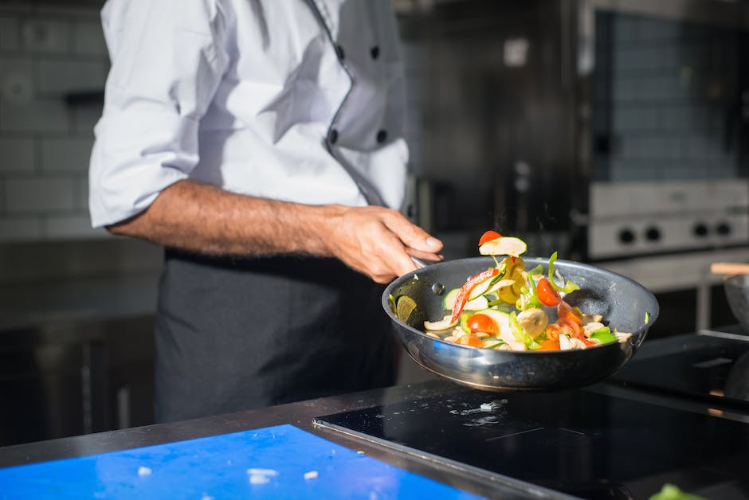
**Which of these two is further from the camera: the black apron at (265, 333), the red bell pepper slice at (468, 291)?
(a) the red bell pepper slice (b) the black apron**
(b)

